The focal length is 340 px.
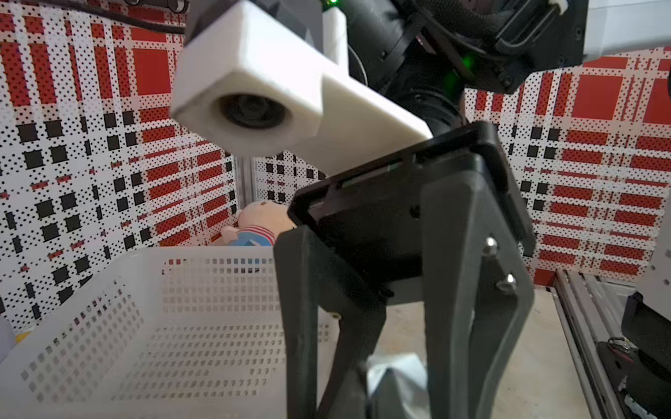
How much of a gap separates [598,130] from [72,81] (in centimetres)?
85.1

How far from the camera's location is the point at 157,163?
2.202ft

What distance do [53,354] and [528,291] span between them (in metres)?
0.472

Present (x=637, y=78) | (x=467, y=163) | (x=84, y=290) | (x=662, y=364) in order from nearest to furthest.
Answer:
(x=467, y=163), (x=662, y=364), (x=84, y=290), (x=637, y=78)

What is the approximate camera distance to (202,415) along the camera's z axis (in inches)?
12.68

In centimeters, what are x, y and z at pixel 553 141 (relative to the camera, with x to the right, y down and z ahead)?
(41.5, -12.1, 60.8)

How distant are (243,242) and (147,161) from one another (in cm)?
21.9

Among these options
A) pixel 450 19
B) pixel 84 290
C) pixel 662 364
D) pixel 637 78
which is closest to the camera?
pixel 450 19

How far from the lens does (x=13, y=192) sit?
485 mm

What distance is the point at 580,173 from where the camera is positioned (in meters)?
0.610

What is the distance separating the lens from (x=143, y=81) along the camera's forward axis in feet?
1.997

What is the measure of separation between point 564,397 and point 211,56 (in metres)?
0.543

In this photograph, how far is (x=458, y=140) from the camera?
12.0 cm

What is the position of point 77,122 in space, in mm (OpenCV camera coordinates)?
(-372, -121, 533)

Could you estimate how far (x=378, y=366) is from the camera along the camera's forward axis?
0.094m

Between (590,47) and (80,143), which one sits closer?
(590,47)

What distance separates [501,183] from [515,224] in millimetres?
18

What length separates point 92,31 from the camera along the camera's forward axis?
52.0cm

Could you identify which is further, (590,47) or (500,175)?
(590,47)

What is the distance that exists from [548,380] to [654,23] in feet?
1.399

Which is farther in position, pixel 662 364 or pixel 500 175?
pixel 662 364

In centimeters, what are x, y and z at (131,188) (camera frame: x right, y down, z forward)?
(-35.2, -3.7, 63.5)

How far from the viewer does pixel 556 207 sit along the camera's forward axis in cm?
64.5
